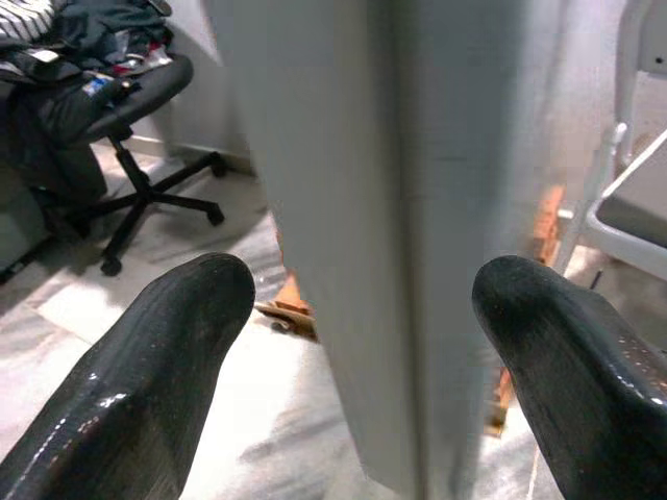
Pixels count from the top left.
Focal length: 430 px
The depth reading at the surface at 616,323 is 7 centimetres.
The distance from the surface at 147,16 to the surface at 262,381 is 100 centimetres.
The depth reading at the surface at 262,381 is 94 centimetres.
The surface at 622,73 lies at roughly 52 centimetres from the camera.
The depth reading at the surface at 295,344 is 99 centimetres.
